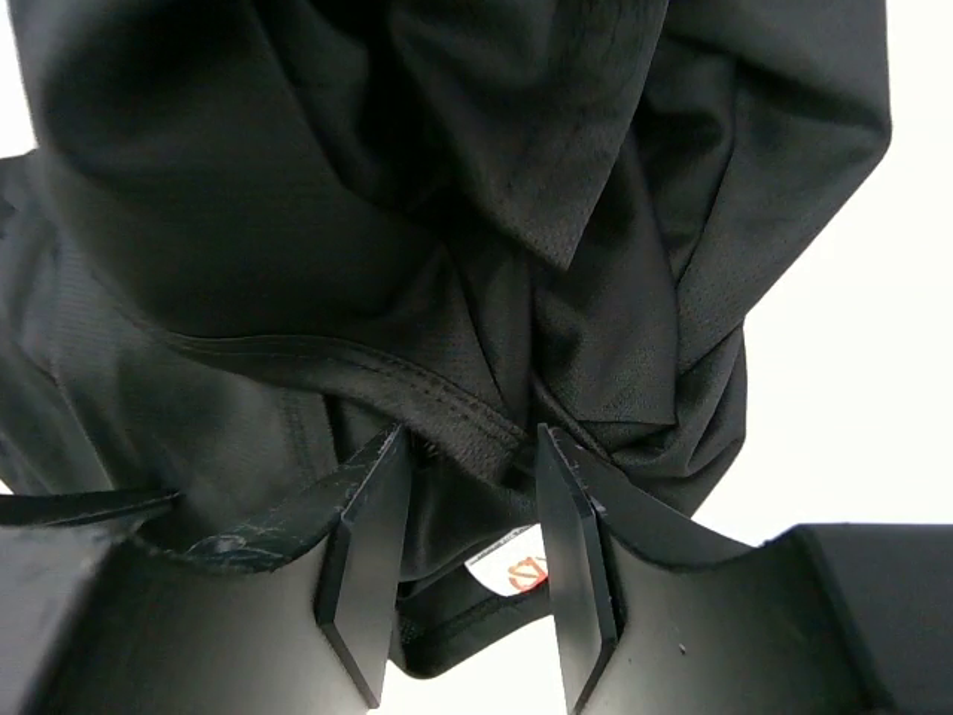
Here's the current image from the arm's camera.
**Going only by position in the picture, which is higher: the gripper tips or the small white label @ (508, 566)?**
the gripper tips

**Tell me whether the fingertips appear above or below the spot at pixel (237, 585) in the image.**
above

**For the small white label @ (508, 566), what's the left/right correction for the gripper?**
right: 1.1 cm

